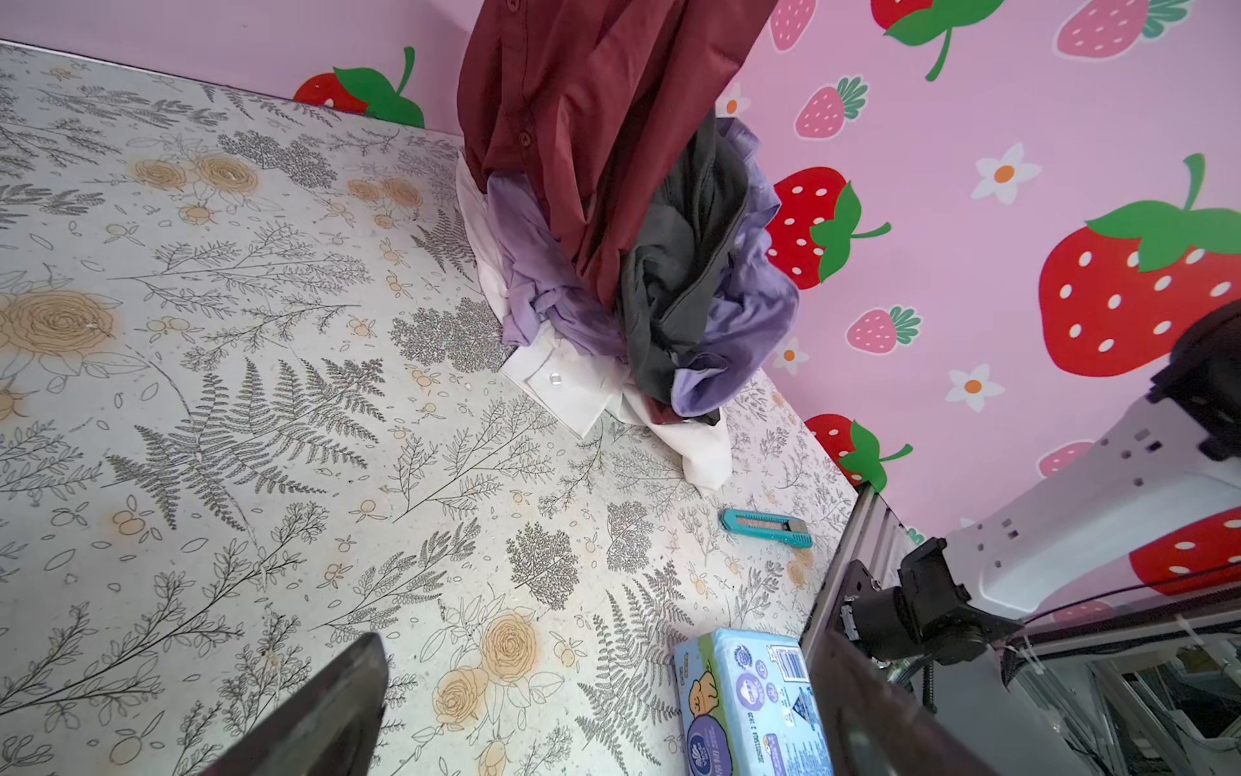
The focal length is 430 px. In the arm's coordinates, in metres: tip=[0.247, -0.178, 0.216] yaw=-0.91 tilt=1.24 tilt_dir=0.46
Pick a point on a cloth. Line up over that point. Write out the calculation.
Cloth: at (570, 101)
Going straight down, the gripper lands at: (401, 751)
Offset right in the image ≈ -0.020 m, ignoring height (the point only appears right of the landing spot because of the viewpoint)
Offset up in the image ≈ 0.334 m
Image right, in the arm's axes = (cos(yaw), sin(yaw)) = (cos(-0.91), sin(-0.91)) = (0.614, -0.790)
Image up, in the arm's axes = (-sin(yaw), cos(yaw)) = (0.790, 0.614)
Move = offset right · image right + offset up · image up = -0.020 · (0.614, -0.790) + 0.334 · (0.790, 0.614) = (0.252, 0.221) m
New position = tip + move = (0.247, -0.178) + (0.252, 0.221) = (0.499, 0.043) m
Length of the move = √(0.252² + 0.221²) = 0.335 m
Lined up before the move (within 0.02 m)? 0.335 ≥ 0.02, so no
